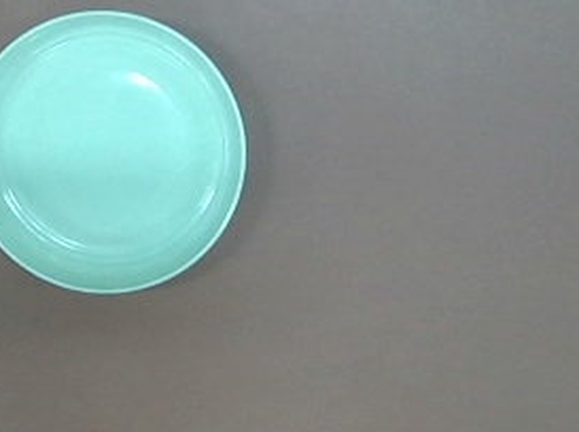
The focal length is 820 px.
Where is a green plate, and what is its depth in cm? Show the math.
Position in the image: (100, 126)
Endpoints: (3, 51), (205, 254)
Size in the image = sqrt((205 - 3)**2 + (254 - 51)**2) = 286 px
Physical size ~ 19.9 cm
Distance = focal length * physical size / size in the image = 820 * 19.9 / 286 = 57.1 cm
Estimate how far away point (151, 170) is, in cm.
59.2
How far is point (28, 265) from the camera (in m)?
0.584
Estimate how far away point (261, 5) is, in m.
0.578
